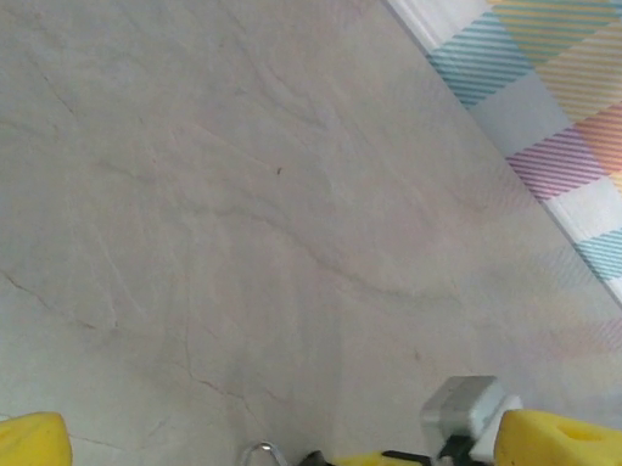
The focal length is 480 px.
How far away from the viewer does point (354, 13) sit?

Around 0.505 metres.

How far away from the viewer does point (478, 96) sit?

Around 0.610 metres.

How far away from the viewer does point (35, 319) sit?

Around 0.210 metres.

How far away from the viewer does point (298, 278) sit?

Around 0.327 metres.

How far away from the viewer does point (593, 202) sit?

Around 0.658 metres.

